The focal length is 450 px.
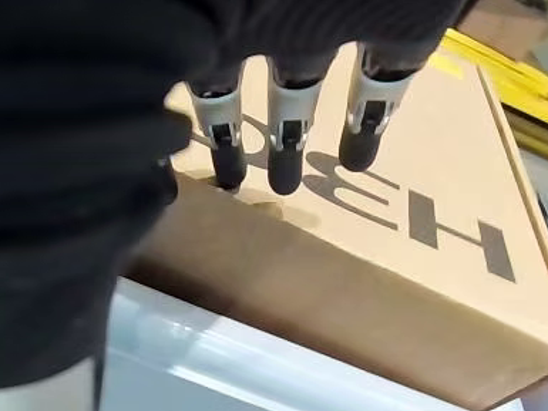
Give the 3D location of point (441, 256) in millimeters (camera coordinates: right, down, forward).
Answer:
(74, 24, 214)

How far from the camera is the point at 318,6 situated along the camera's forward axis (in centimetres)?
9.4

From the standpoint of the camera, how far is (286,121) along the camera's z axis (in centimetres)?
15.3

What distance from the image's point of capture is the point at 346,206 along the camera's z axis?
0.216 m

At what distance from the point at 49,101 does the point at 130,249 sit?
0.100 ft

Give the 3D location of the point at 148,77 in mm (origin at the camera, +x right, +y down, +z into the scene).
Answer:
(-20, -21, 75)

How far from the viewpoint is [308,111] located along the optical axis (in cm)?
15.1

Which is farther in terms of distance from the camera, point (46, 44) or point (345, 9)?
point (345, 9)

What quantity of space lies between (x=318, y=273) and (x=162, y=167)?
0.126m

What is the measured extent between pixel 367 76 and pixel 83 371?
108 mm

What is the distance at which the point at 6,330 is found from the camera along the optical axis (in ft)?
0.246

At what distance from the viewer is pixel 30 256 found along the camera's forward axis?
0.070 metres

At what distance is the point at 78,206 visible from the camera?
2.88 inches

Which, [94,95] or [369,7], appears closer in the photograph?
[94,95]

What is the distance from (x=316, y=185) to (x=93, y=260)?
152mm

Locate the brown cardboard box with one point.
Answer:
(417,192)

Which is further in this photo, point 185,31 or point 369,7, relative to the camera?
point 369,7

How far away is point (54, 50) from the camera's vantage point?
6.5cm
